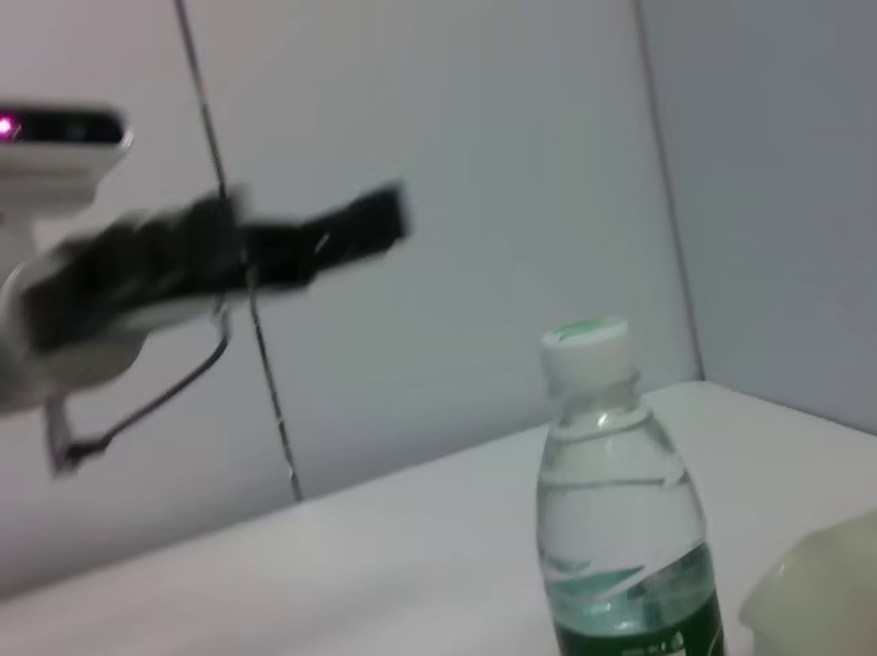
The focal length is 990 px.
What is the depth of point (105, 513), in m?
0.743
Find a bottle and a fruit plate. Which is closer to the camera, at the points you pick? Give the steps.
Bottle: pixel (623, 549), depth: about 32.8 cm
Fruit plate: pixel (828, 612), depth: about 40.0 cm
Comparison: 32.8 < 40.0
Answer: bottle
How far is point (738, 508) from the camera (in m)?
0.598
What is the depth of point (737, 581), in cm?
51.3
